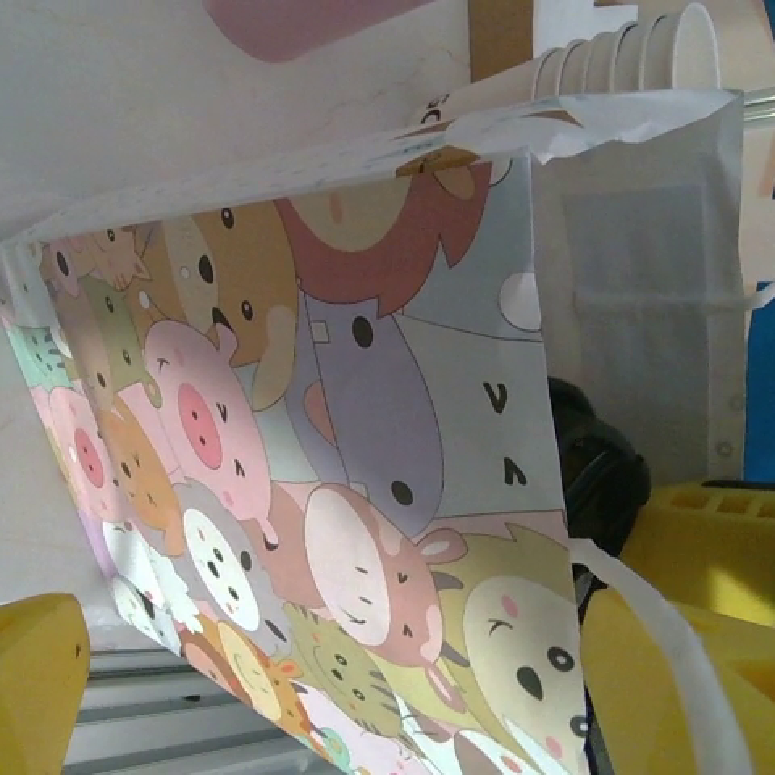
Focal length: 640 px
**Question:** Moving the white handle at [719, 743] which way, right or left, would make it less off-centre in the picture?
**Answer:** left

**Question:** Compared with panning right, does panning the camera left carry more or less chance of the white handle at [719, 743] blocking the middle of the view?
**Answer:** less

